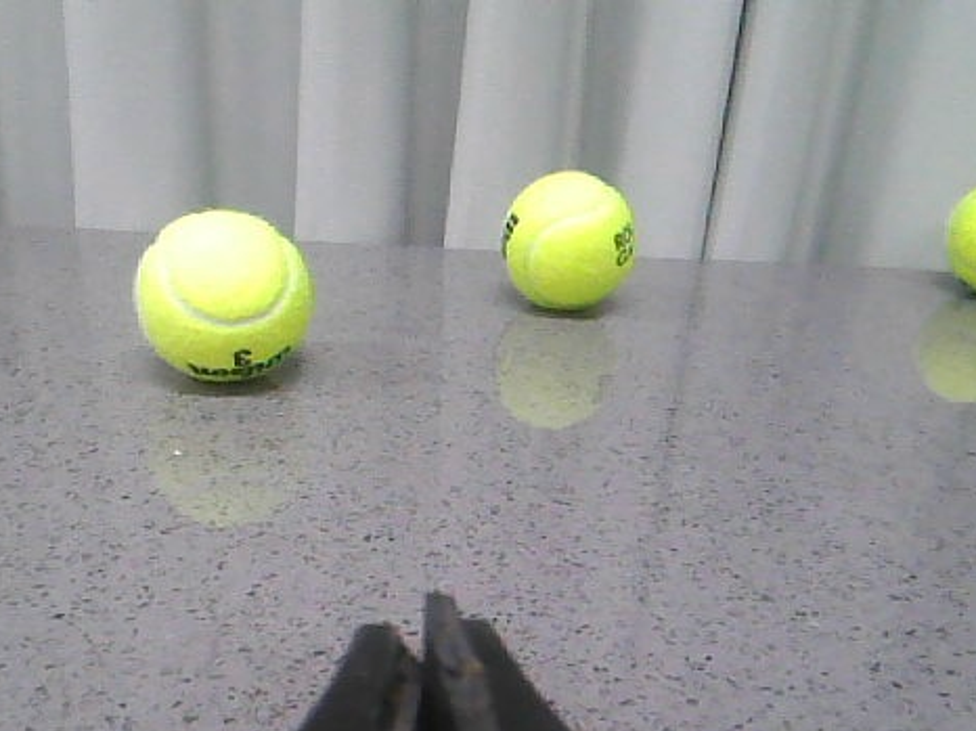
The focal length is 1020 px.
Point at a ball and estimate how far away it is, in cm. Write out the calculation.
Pixel: (223, 292)
Endpoints: (140, 322), (307, 267)
Size in the image = √((307 - 140)² + (322 - 267)²) = 176 px
Real size ≈ 6.6 cm
Distance = focal length × real size / size in the image = 1020 × 6.6 / 176 = 38.2 cm
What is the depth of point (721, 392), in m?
0.428
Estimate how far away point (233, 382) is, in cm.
40.9
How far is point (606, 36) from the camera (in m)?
0.613
